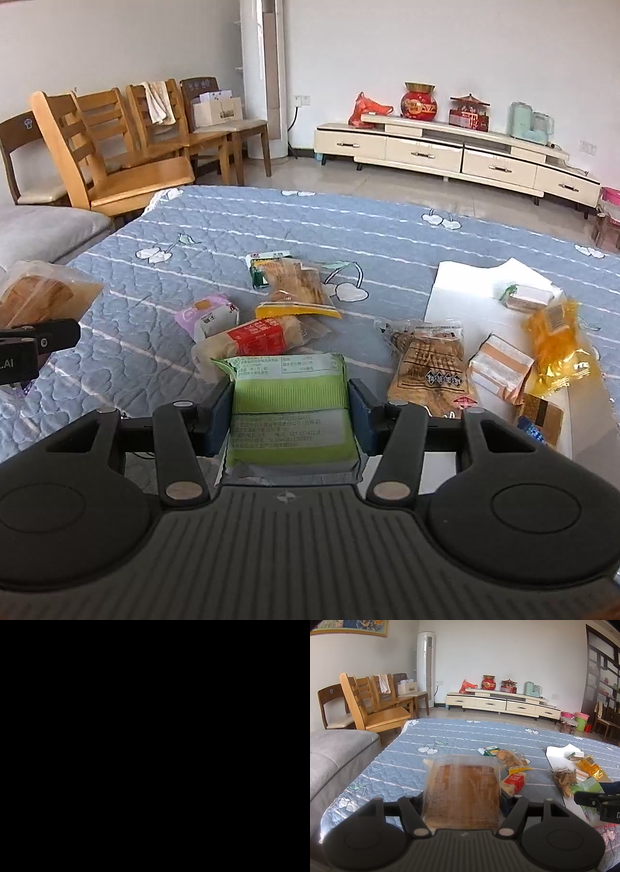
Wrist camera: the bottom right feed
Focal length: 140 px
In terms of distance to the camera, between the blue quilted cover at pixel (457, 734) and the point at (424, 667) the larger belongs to the point at (424, 667).
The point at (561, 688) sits 2.2 m from the camera.
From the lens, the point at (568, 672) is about 2.0 m away.
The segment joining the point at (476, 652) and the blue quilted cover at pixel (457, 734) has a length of 2.6 m.
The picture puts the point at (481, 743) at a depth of 0.5 m.
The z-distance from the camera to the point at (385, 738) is 0.9 m.
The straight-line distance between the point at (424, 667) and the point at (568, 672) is 2.8 m.
